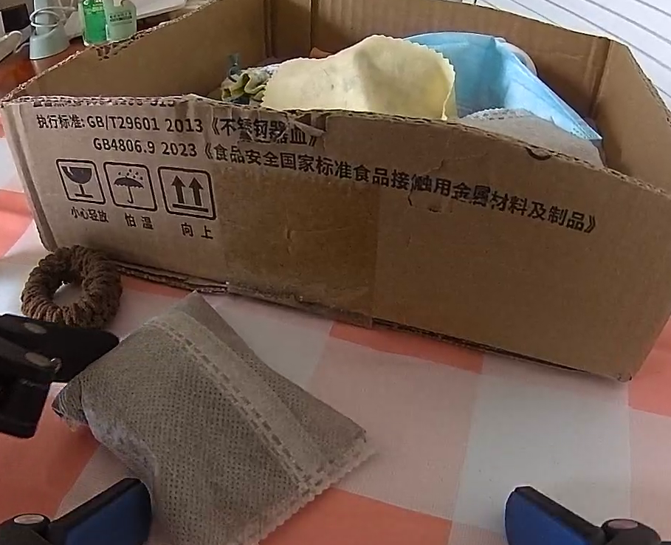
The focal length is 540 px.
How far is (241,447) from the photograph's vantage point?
0.142 metres

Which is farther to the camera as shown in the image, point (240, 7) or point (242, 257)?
point (240, 7)

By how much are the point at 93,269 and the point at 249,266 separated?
0.206ft

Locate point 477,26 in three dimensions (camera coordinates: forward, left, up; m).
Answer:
(0.339, -0.095, 0.170)

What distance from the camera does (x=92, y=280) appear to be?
0.636 ft

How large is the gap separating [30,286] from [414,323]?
148 mm

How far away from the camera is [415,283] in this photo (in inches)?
6.97

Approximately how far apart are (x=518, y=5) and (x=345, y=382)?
73.6 centimetres

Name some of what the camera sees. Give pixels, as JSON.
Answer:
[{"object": "grey mesh sachet", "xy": [216, 424]}]

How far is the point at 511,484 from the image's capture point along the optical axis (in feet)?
0.491

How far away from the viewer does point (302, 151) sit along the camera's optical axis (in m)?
0.160

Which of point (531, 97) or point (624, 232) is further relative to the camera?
point (531, 97)

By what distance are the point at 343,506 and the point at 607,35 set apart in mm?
580

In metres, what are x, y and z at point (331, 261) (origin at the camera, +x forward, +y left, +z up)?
(0.183, 0.001, 0.004)

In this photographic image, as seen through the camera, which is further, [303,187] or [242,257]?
[242,257]

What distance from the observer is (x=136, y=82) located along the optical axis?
260 mm

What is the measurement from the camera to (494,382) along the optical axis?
180mm

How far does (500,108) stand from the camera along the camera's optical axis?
10.38 inches
